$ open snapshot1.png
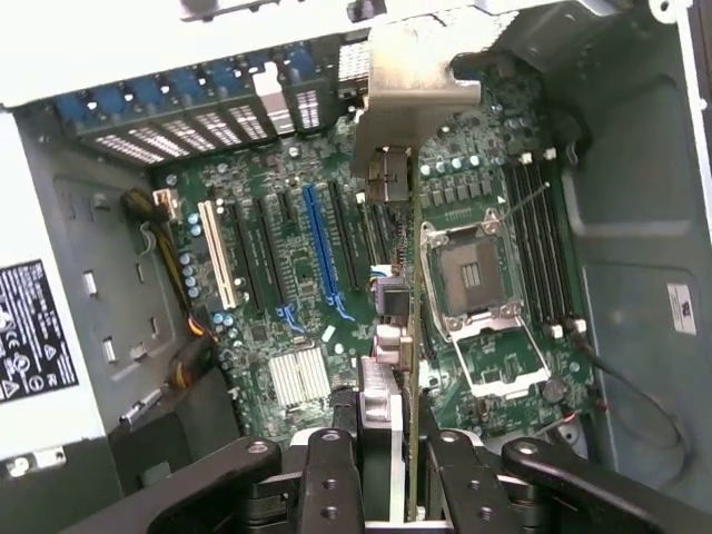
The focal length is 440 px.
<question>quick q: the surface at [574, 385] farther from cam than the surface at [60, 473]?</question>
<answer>Yes</answer>
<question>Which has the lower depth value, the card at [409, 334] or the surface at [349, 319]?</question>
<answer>The card at [409, 334]</answer>
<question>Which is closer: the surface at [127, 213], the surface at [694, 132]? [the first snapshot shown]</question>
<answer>The surface at [694, 132]</answer>
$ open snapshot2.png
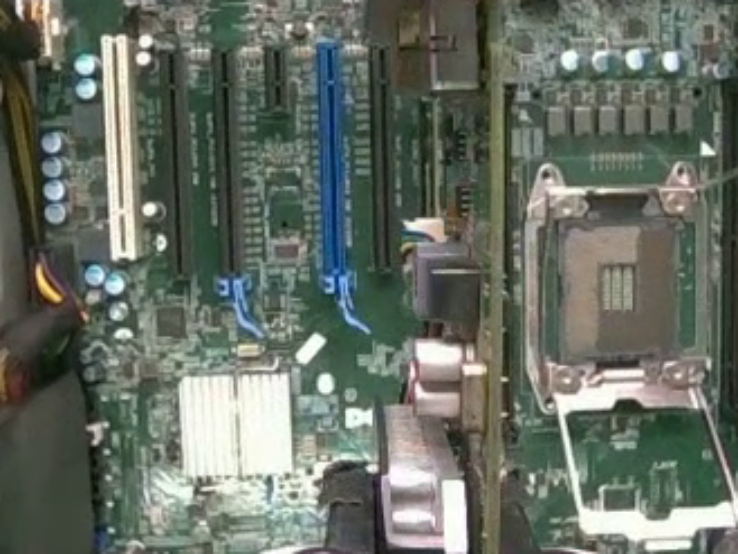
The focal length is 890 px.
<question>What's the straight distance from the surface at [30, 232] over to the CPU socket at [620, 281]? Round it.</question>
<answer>0.24 m</answer>
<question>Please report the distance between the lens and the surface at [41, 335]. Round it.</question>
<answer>0.29 m</answer>
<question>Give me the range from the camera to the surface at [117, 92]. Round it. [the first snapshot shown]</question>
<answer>0.23 m</answer>
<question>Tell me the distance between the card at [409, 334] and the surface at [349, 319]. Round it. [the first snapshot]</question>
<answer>0.23 m</answer>
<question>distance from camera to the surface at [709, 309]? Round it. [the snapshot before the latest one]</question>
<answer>0.25 m</answer>
